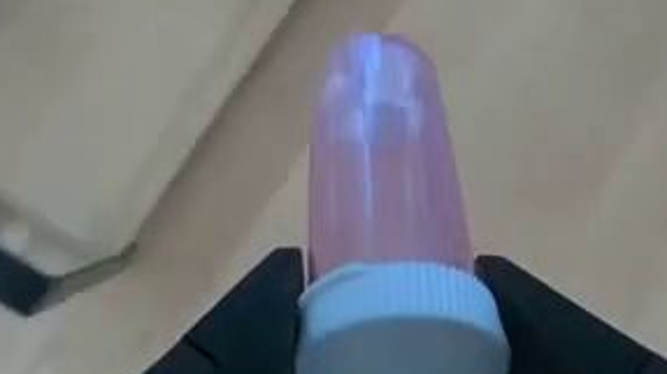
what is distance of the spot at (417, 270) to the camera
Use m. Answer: 0.09 meters
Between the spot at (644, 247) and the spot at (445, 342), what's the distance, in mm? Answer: 349 millimeters
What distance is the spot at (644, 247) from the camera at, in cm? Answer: 40 centimeters
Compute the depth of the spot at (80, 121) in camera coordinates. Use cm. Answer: 31 centimeters
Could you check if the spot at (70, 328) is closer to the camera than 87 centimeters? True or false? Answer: true
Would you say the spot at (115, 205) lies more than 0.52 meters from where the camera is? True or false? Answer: false
